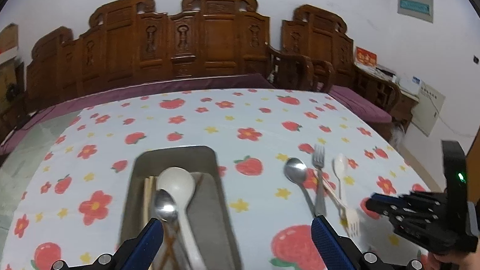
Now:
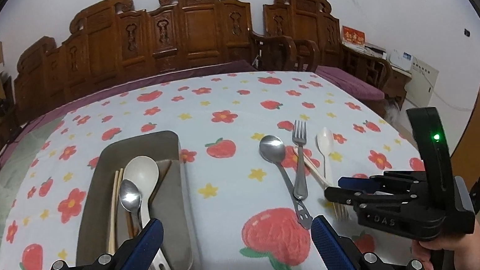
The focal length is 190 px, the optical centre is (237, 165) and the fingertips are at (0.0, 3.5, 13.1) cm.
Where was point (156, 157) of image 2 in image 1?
[190, 170]
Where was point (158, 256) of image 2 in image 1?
[197, 265]
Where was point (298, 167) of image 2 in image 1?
[318, 188]
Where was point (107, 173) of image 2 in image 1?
[137, 179]
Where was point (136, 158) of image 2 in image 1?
[169, 168]
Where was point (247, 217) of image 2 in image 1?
[275, 231]
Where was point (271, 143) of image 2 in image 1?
[295, 166]
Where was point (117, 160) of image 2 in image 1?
[150, 169]
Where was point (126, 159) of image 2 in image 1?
[159, 168]
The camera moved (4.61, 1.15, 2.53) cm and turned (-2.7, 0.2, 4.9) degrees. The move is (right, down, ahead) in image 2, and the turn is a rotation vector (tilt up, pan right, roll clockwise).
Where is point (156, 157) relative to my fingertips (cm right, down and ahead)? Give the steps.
Same point in image 1: (190, 170)
Lens distortion: too large to triangulate
Estimated depth ≈ 28.3 cm
Right of the camera ≈ -12.9 cm
Down from the camera ≈ -1.3 cm
Offset = (right, down, depth) - fingertips = (-12.9, -1.3, 28.3) - (0.0, 3.5, 13.1) = (-12.9, -4.8, 15.2) cm
Between the fingers? no
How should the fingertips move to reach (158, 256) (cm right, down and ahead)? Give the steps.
Same point in image 1: (197, 265)
Lens distortion: too large to triangulate
Estimated depth ≈ 17.5 cm
Right of the camera ≈ -8.5 cm
Down from the camera ≈ 9.8 cm
Offset = (right, down, depth) - fingertips = (-8.5, 9.8, 17.5) - (0.0, 3.5, 13.1) = (-8.5, 6.3, 4.4) cm
Between the fingers? no
